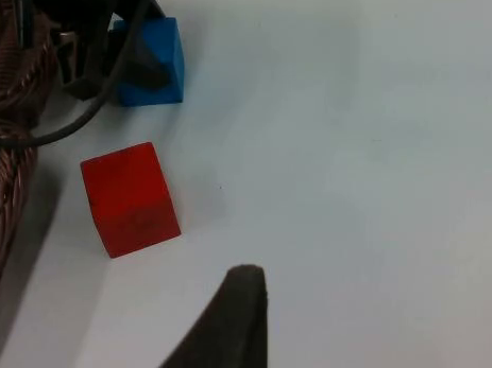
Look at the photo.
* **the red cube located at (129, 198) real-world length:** 0.067 m
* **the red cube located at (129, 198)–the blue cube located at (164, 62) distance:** 0.124 m
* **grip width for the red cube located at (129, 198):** 0.047 m
